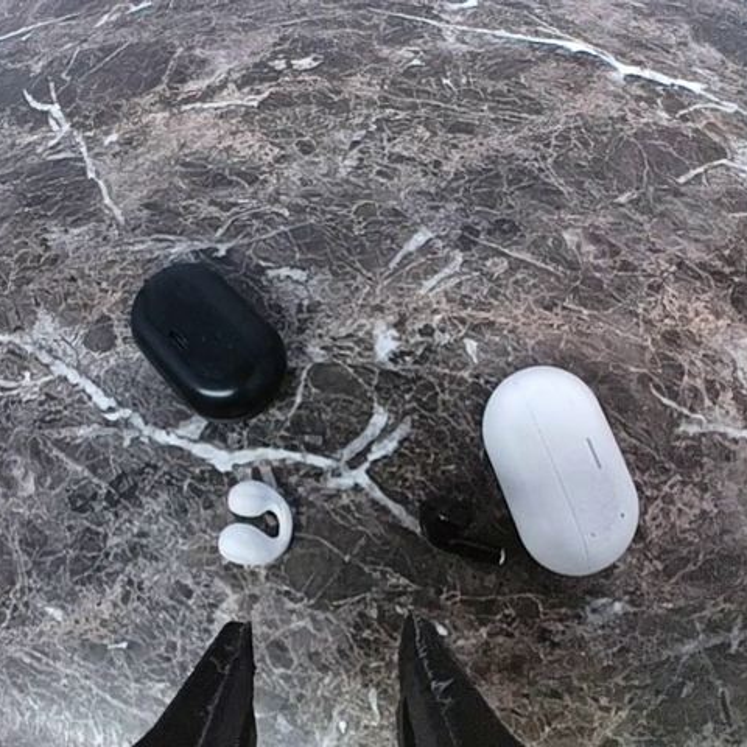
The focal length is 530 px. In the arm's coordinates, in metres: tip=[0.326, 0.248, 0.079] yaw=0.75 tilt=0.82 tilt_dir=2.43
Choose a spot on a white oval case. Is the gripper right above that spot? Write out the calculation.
White oval case: at (551, 447)
Where the gripper would land: (351, 614)
Error right in the picture ~ 0.061 m
Error up in the picture ~ 0.046 m
Picture right, in the arm's axes = (cos(yaw), sin(yaw)) = (cos(0.75), sin(0.75)) = (0.732, 0.682)
Picture up, in the arm's axes = (-sin(yaw), cos(yaw)) = (-0.682, 0.732)
Move = error right * picture right + error up * picture up = 0.061 * (0.732, 0.682) + 0.046 * (-0.682, 0.732) = (0.013, 0.075) m
New position = tip + move = (0.326, 0.248) + (0.013, 0.075) = (0.339, 0.323) m
Distance to move = sqrt(0.013**2 + 0.075**2) = 0.076 m
Lined up (within 0.02 m)? 0.076 >= 0.02, so no
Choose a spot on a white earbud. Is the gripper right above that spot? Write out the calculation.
White earbud: at (243, 545)
Where the gripper would land: (351, 614)
Error right in the picture ~ -0.033 m
Error up in the picture ~ 0.022 m
Picture right, in the arm's axes = (cos(yaw), sin(yaw)) = (cos(0.75), sin(0.75)) = (0.732, 0.682)
Picture up, in the arm's axes = (-sin(yaw), cos(yaw)) = (-0.682, 0.732)
Move = error right * picture right + error up * picture up = -0.033 * (0.732, 0.682) + 0.022 * (-0.682, 0.732) = (-0.039, -0.006) m
New position = tip + move = (0.326, 0.248) + (-0.039, -0.006) = (0.287, 0.242) m
Distance to move = sqrt((-0.039)**2 + (-0.006)**2) = 0.039 m
Lined up (within 0.02 m)? 0.039 >= 0.02, so no
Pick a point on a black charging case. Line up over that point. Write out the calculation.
Black charging case: at (212, 349)
Where the gripper would land: (351, 614)
Error right in the picture ~ -0.043 m
Error up in the picture ~ 0.083 m
Picture right, in the arm's axes = (cos(yaw), sin(yaw)) = (cos(0.75), sin(0.75)) = (0.732, 0.682)
Picture up, in the arm's axes = (-sin(yaw), cos(yaw)) = (-0.682, 0.732)
Move = error right * picture right + error up * picture up = -0.043 * (0.732, 0.682) + 0.083 * (-0.682, 0.732) = (-0.088, 0.031) m
New position = tip + move = (0.326, 0.248) + (-0.088, 0.031) = (0.238, 0.279) m
Distance to move = sqrt((-0.088)**2 + 0.031**2) = 0.093 m
Already lined up (within 0.02 m)? 0.093 >= 0.02, so no
